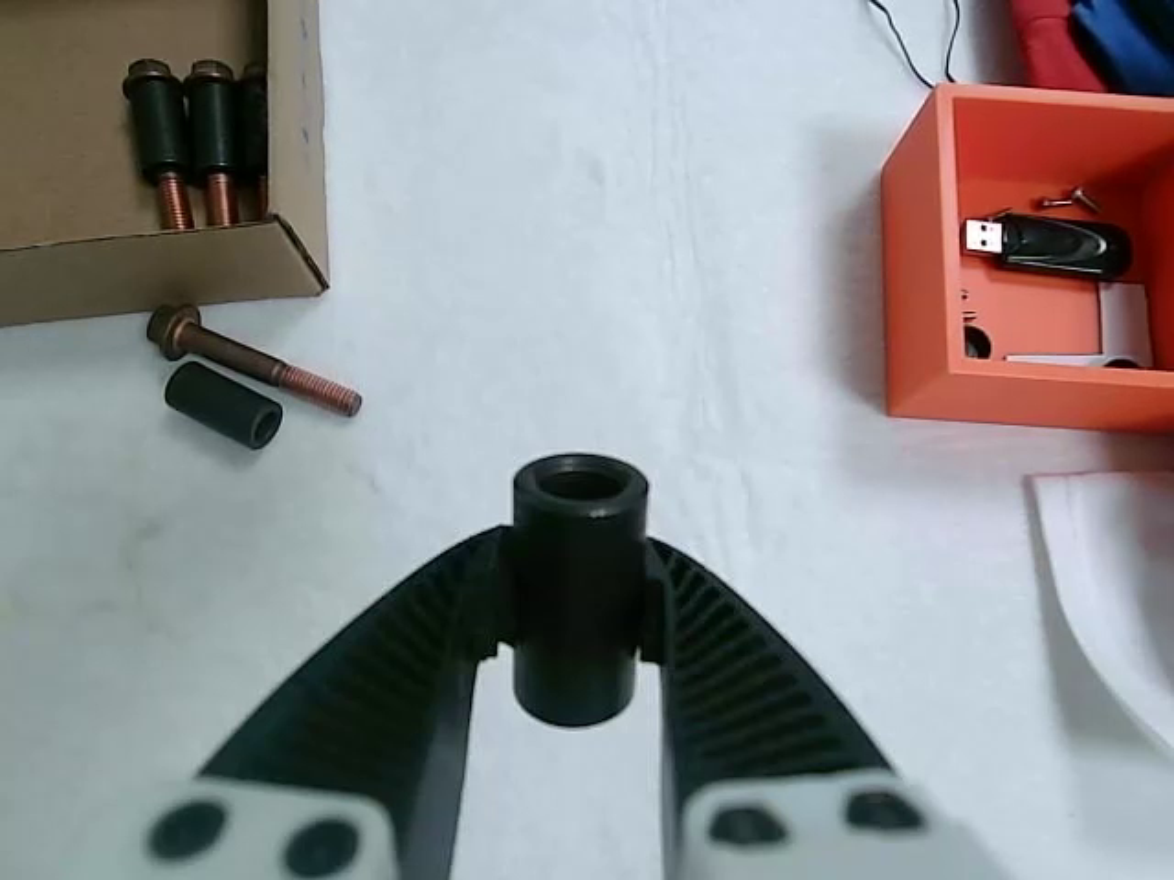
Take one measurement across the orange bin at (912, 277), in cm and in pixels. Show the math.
Physical size ≈ 11.3 cm
Edges: (1026, 88), (1026, 426)
Size in pixels = 426 - 88 = 338 px
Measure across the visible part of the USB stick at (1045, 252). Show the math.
Physical size ≈ 2.0 cm
Edges: (1042, 273), (1051, 218)
Size in pixels = √((1051 - 1042)² + (273 - 218)²) = 56 px
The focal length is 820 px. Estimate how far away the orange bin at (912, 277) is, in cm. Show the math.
Distance from the camera = focal length × physical size / size in pixels = 820 × 11.3 / 338 = 27.4 cm
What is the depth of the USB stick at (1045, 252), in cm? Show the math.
Distance from the camera = focal length × physical size / size in pixels = 820 × 2.0 / 56 = 29.3 cm
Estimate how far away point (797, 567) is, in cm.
28.3
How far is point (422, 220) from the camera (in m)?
0.313
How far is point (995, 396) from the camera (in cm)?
26.8
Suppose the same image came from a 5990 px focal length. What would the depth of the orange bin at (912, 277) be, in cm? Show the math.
Distance from the camera = focal length × physical size / size in pixels = 5990 × 11.3 / 338 = 200.3 cm
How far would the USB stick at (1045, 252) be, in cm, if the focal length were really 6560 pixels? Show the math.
Distance from the camera = focal length × physical size / size in pixels = 6560 × 2.0 / 56 = 234.3 cm
